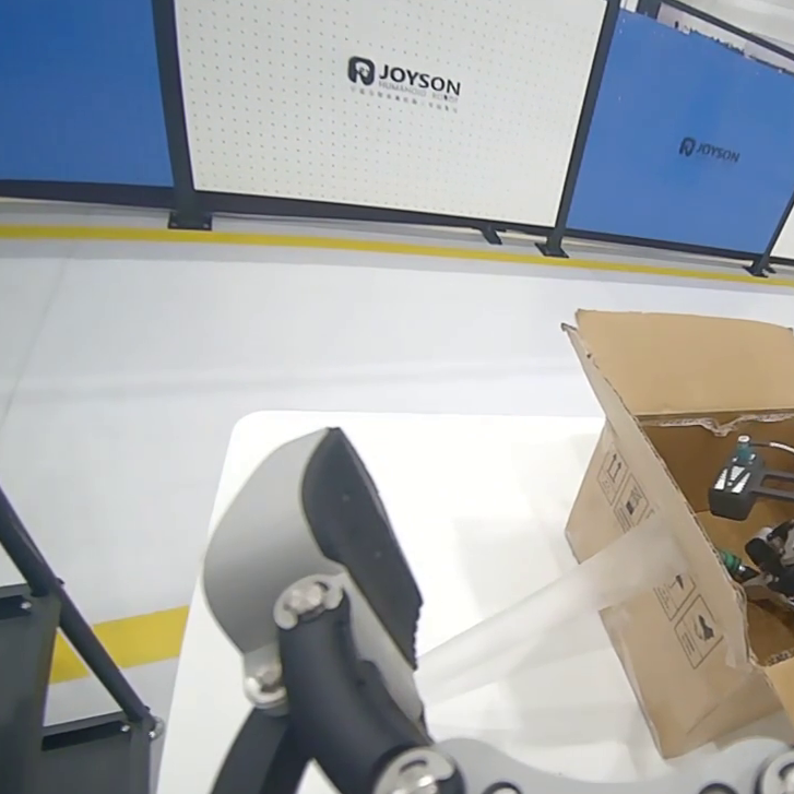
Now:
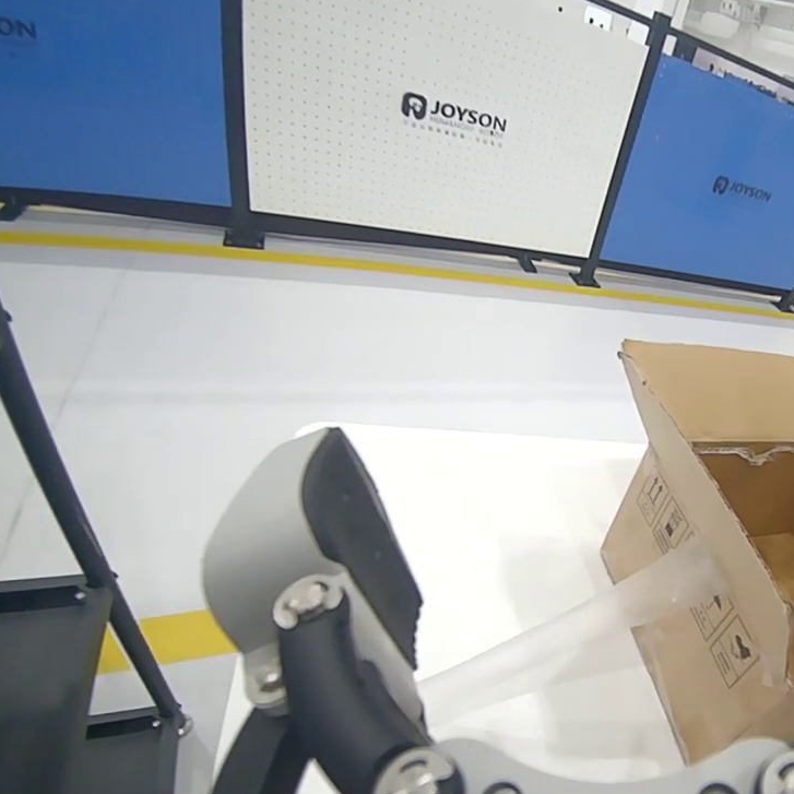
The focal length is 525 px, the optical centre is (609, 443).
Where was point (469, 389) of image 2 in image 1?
[436, 368]
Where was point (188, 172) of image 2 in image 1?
[126, 152]
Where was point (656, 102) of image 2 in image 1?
[618, 61]
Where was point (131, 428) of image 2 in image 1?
[81, 425]
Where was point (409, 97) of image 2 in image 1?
[355, 62]
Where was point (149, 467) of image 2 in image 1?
[102, 465]
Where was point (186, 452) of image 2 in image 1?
[140, 448]
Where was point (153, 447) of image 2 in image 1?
[105, 444]
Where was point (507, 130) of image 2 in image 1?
[461, 94]
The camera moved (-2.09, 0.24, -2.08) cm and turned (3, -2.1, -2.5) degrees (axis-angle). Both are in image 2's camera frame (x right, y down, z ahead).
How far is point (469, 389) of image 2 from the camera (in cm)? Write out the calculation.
Same point in image 1: (436, 368)
Lens distortion: small
With the camera's turn undone = (436, 368) rotated by (-3, 2.1, 2.5) degrees = (461, 390)
Disparity in x = 461 - 469 = -8 px, too small to triangulate
Estimated depth ≈ 174.9 cm
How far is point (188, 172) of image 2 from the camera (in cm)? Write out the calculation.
Same point in image 1: (126, 152)
Lens distortion: too large to triangulate
Estimated depth ≈ 178.0 cm
